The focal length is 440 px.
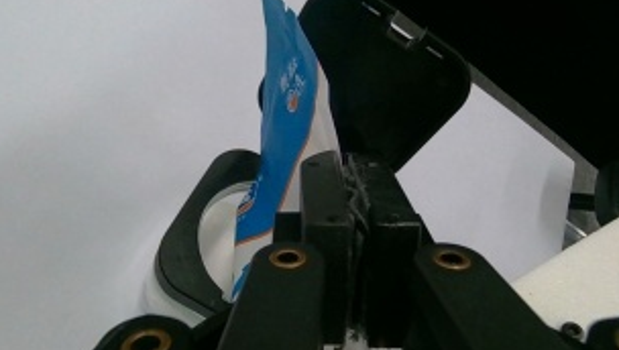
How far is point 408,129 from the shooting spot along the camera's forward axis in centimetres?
18.8

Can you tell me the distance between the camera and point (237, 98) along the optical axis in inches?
12.55

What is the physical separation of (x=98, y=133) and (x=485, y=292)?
25.5 centimetres

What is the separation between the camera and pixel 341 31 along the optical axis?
176mm

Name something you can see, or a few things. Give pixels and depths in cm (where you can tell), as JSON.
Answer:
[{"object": "black ring", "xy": [190, 235]}, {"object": "pouch", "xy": [284, 131]}, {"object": "open black flip lid", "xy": [385, 82], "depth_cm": 18.1}]

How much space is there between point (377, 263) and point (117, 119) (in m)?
0.239

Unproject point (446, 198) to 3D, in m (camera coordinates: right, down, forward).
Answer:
(0.110, 0.019, 0.358)

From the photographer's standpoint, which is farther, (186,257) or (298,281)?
(186,257)

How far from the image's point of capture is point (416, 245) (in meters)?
0.082

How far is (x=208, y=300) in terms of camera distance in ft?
0.546

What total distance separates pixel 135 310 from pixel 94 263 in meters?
0.033

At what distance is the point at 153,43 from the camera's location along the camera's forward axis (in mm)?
311

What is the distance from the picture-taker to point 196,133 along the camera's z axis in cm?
29.2

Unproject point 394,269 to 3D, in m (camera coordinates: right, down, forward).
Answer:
(0.016, 0.018, 0.083)

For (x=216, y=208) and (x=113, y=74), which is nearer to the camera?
(x=216, y=208)

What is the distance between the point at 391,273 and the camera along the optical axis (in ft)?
0.272

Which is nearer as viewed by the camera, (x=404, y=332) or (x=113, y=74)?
(x=404, y=332)

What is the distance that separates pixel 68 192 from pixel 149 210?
45 millimetres
